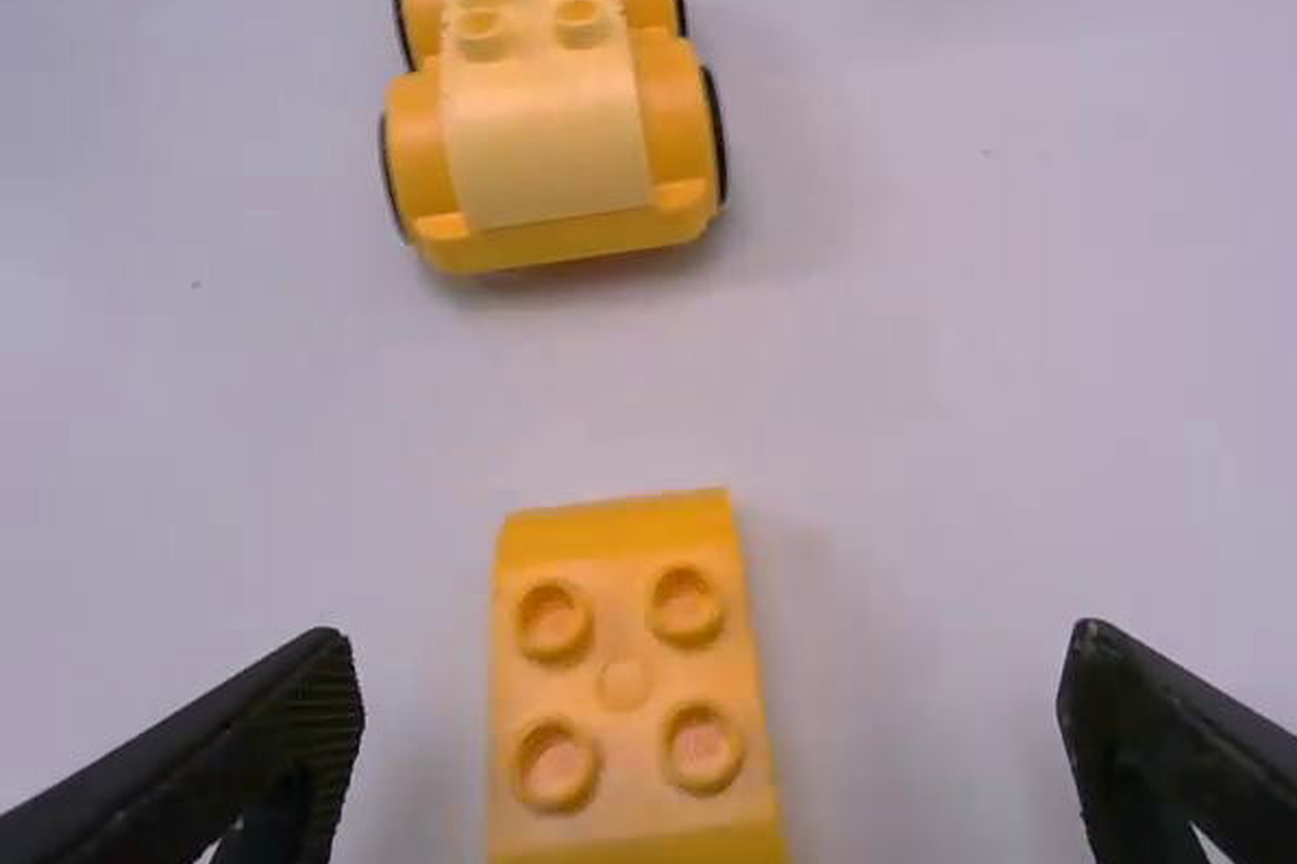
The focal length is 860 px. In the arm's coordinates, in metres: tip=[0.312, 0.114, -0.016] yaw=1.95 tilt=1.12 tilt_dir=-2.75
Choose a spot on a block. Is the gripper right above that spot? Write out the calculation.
Block: pixel (627, 677)
Going straight down, the gripper lands at: (706, 680)
Error right in the image ~ -0.009 m
Error up in the image ~ 0.000 m
Image right, in the arm's axes = (cos(yaw), sin(yaw)) = (cos(1.95), sin(1.95)) = (-0.370, 0.929)
Image up, in the arm's axes = (-sin(yaw), cos(yaw)) = (-0.929, -0.370)
Move = error right * image right + error up * image up = -0.009 * (-0.370, 0.929) + 0.000 * (-0.929, -0.370) = (0.003, -0.008) m
Target = tip + move = (0.312, 0.114) + (0.003, -0.008) = (0.315, 0.106) m
Distance to move = sqrt(0.003**2 + (-0.008)**2) = 0.009 m
Lined up (within 0.02 m)? 0.009 < 0.02, so yes
